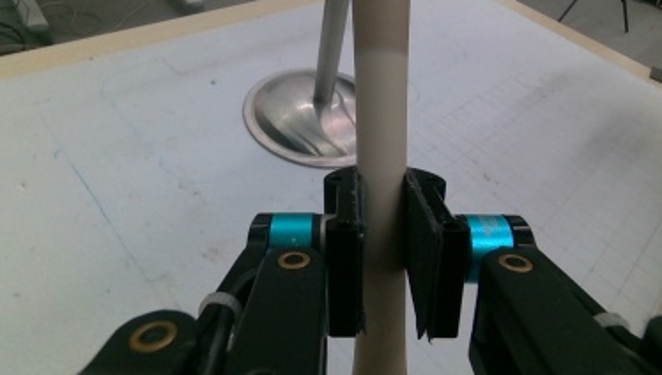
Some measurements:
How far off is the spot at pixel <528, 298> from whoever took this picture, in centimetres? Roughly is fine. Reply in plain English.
From where the picture was taken, the spot at pixel <528, 298> is about 6 centimetres away.

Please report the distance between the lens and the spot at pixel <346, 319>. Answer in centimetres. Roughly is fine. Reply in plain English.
The distance between the lens and the spot at pixel <346, 319> is 8 centimetres.

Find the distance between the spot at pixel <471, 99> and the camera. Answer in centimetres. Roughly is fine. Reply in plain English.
The spot at pixel <471, 99> is at a depth of 43 centimetres.

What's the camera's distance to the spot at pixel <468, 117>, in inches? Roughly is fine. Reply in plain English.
The camera is separated from the spot at pixel <468, 117> by 16 inches.

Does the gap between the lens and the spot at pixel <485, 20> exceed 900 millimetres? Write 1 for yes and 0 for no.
0

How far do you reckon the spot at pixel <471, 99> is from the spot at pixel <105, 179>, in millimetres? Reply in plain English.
The segment joining the spot at pixel <471, 99> and the spot at pixel <105, 179> has a length of 373 millimetres.

